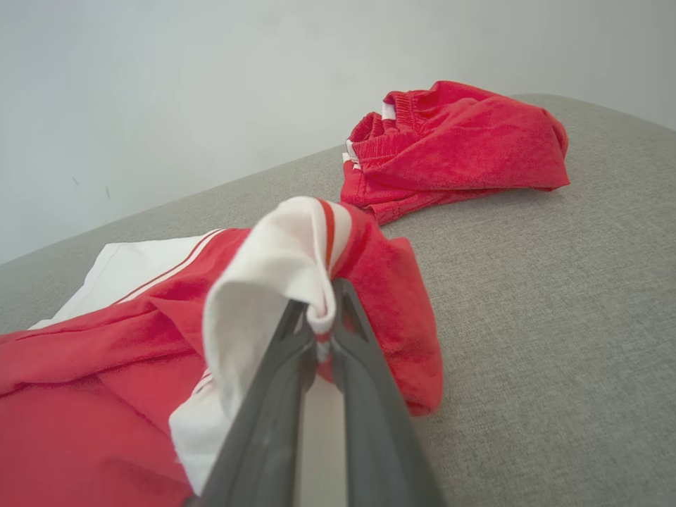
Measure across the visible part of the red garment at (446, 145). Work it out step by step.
Real span: about 16.9 cm
Endpoints: (344, 166), (559, 123)
Span in pixels = sqrt((559 - 344)^2 + (166 - 123)^2) = 219 px
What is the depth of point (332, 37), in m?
0.461
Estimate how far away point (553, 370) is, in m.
0.137
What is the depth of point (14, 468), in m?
0.155
